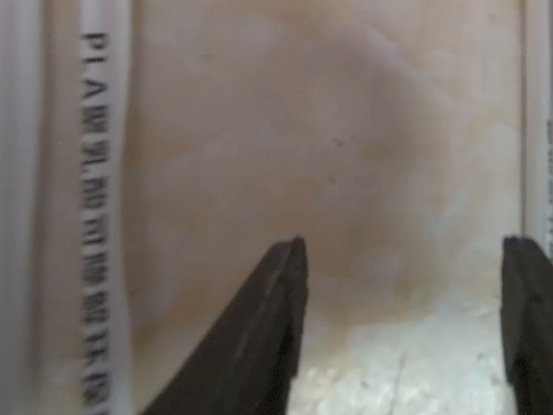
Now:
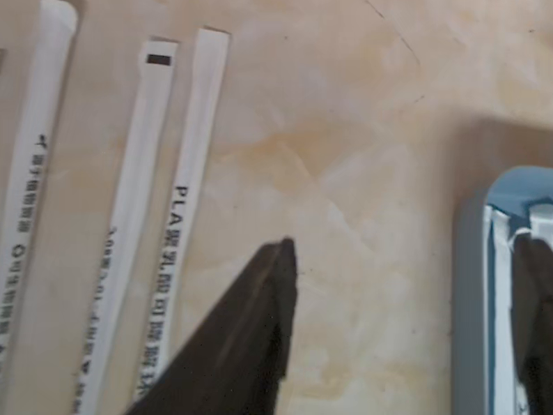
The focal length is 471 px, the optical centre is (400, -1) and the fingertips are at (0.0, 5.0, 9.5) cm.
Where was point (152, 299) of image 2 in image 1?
[78, 220]
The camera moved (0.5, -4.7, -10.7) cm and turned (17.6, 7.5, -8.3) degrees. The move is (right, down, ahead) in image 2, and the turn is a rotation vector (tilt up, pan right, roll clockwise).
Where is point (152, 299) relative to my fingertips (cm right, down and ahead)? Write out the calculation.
Match in image 1: (78, 220)
Lens distortion: small
Without the rotation = (78, 220) rotated by (-17.6, -7.5, 8.3) degrees = (-169, 403)
Shift in x = -169 - 152 = -321 px
Pixels from centre = -169 - 400 = -569 px
Depth = (focal length * move right - pixels from centre * move ahead) / shift = (471 * 0.5 - (-569) * (-10.7)) / (-321) = (235.5 - 6088.3) / (-321) = -5852.8 / (-321) = 18.2 cm
Right of the camera ~ -9.6 cm
Down from the camera ~ 10.9 cm
From the fingertips = (right, down, depth) - fingertips = (-9.6, 10.9, 18.2) - (0.0, 5.0, 9.5) = (-9.6, 5.9, 8.7) cm
If I closed now, would that point be between the fingertips? no
